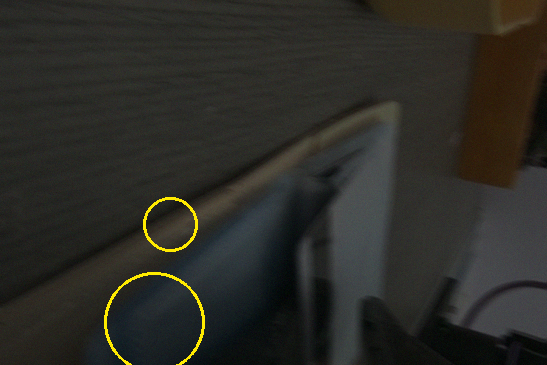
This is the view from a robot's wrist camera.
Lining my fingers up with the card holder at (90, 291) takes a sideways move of 0.04 m left.
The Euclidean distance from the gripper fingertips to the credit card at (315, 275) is 0.02 m.
